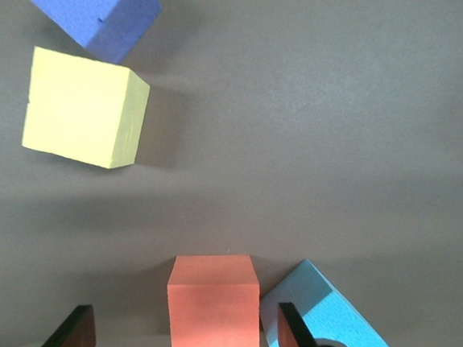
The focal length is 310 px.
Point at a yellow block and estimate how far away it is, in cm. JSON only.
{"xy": [85, 107], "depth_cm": 19.1}
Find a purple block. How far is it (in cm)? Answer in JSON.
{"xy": [97, 22], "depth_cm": 18.5}
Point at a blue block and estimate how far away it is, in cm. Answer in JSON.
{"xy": [326, 316], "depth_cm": 20.5}
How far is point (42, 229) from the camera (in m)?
0.264
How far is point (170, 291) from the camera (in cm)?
20.8
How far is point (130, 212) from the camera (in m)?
0.261
